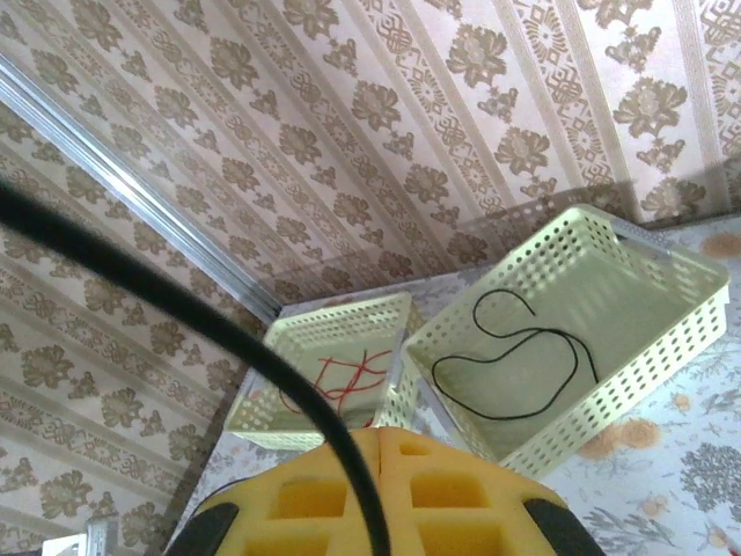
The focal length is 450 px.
Compared with the wallpaper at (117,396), is the pale yellow perforated plastic basket at (644,301) on the right or the left in the picture?
Right.
Is the pale yellow perforated plastic basket at (644,301) too wide for a parallel gripper with a 20 inches stroke?
No.
which direction in depth does the pale yellow perforated plastic basket at (644,301) travel to get to the wallpaper: farther from the camera or closer to it?
Farther.
Picture-wise, does getting the wallpaper to the pale yellow perforated plastic basket at (644,301) require moving it down or up?
Up.
